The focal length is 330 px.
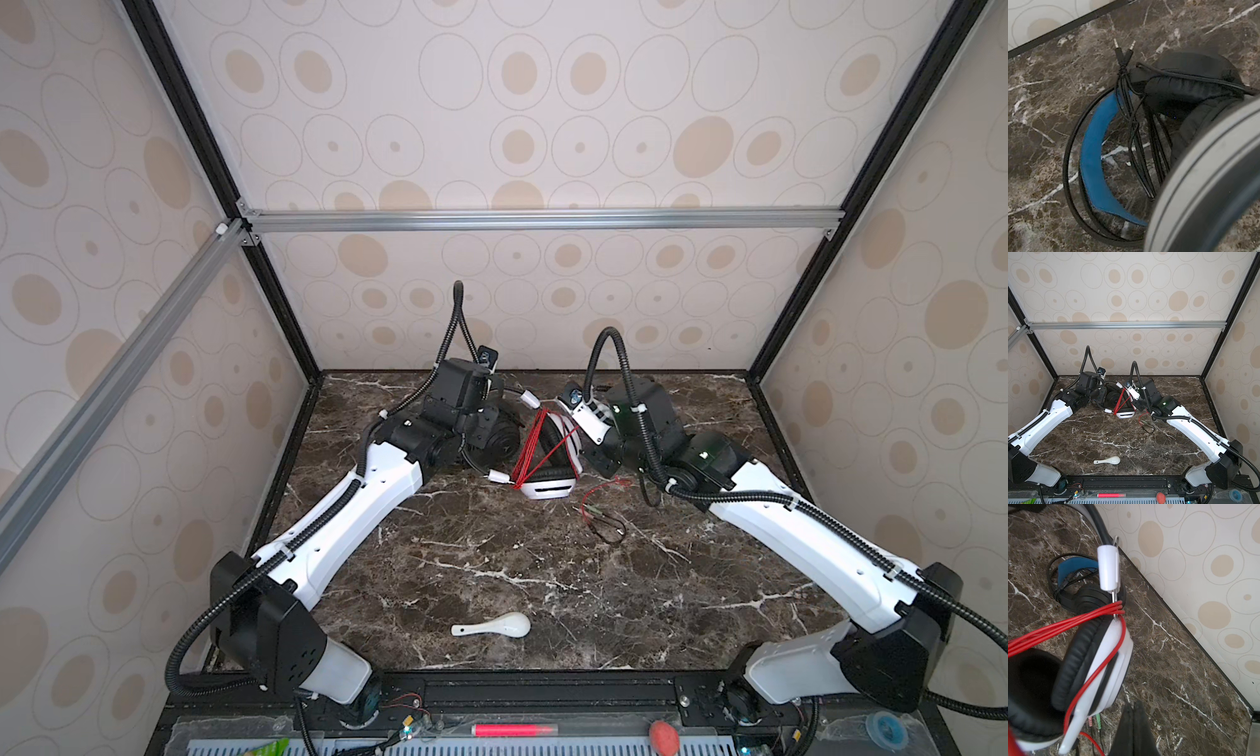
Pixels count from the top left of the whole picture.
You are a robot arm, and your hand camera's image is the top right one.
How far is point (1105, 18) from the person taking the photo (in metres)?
0.479

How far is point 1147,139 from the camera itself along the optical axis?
1.313 ft

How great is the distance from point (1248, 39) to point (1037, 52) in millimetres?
309

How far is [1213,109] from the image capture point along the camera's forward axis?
0.931 feet

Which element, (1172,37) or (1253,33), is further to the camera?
(1172,37)

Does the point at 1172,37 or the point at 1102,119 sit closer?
the point at 1102,119

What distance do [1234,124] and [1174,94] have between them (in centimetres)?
22.7

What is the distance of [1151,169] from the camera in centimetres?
38.5

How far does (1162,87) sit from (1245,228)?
0.158 metres

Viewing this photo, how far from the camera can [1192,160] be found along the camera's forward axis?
0.287 ft

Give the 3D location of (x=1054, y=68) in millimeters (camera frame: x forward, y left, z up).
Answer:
(480, 115, 80)

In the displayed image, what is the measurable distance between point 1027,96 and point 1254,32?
323mm

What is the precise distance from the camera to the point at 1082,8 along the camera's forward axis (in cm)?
51.2

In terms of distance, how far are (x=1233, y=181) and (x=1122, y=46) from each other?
15.99 inches

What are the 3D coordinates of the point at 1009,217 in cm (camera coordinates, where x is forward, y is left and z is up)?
(42.7, 15.2, -10.2)

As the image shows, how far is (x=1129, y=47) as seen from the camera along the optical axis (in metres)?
0.451

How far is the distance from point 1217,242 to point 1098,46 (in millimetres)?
427

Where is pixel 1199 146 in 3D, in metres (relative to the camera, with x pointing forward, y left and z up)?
(0.089, -0.018, -0.005)

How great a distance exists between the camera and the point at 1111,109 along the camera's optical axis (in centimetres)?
37.8

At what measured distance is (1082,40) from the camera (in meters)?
0.481
